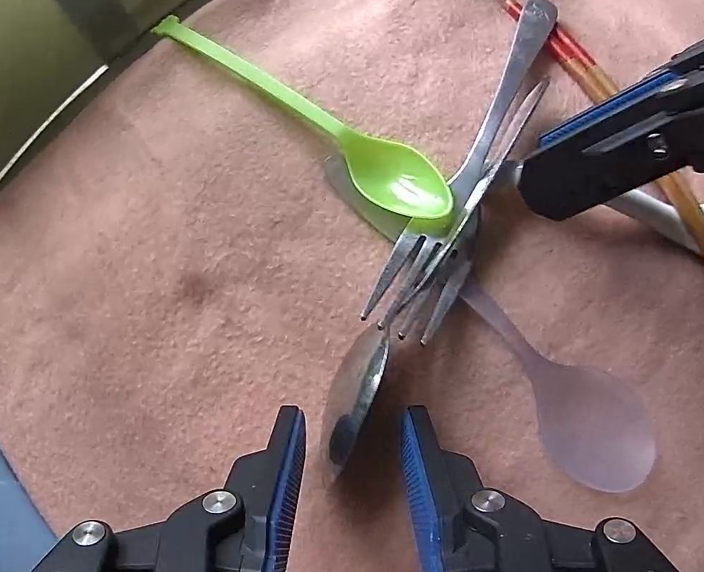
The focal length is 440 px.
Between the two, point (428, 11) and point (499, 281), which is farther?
point (428, 11)

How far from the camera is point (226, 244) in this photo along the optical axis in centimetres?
15.0

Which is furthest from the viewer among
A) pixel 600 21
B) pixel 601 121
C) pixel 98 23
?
pixel 98 23

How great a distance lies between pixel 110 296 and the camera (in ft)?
0.49

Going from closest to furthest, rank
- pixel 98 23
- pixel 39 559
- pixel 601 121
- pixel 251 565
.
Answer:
pixel 251 565 < pixel 601 121 < pixel 39 559 < pixel 98 23

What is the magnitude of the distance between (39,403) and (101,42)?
0.21 meters

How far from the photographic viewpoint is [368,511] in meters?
0.13

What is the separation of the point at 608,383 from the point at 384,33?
0.548 ft

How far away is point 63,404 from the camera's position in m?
0.14

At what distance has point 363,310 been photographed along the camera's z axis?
14.0 cm

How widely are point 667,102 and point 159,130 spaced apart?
7.11 inches

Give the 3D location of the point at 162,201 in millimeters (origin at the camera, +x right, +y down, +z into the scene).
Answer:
(-73, -33, 157)

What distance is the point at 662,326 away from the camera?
0.440ft

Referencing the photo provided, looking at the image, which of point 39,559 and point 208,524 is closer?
point 208,524

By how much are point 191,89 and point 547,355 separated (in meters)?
0.18

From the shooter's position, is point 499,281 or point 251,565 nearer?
point 251,565

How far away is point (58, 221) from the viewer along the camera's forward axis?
0.539 ft

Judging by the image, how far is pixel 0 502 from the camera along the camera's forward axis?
121 mm

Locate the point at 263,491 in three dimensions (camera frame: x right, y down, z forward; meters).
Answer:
(-0.018, 0.042, 0.081)

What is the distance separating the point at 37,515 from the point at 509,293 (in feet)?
0.70

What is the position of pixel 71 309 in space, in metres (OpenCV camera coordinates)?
(-0.114, 0.008, 0.152)

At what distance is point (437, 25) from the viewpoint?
0.17 m

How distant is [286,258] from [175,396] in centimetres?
6.2
